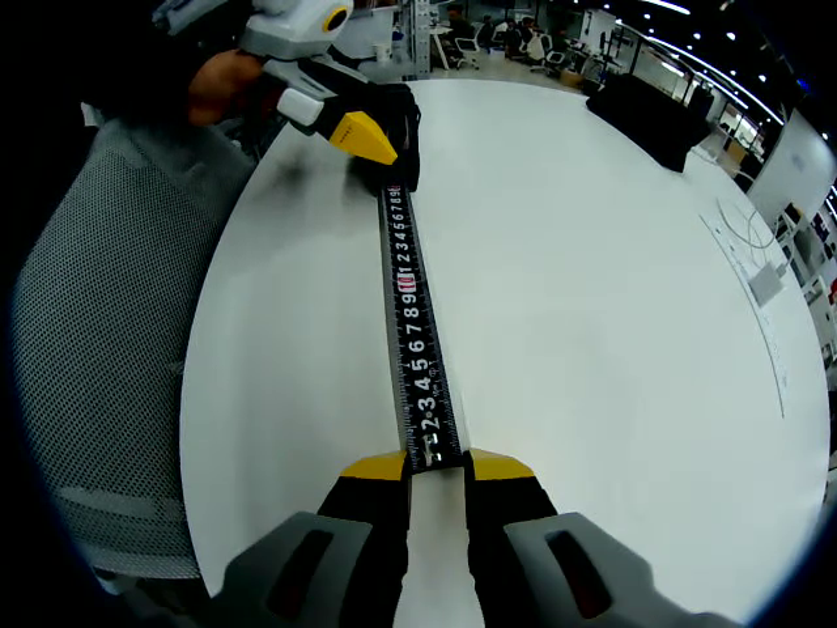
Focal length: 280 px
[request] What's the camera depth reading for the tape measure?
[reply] 5.1 in
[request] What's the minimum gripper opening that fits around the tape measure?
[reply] 1.0 in
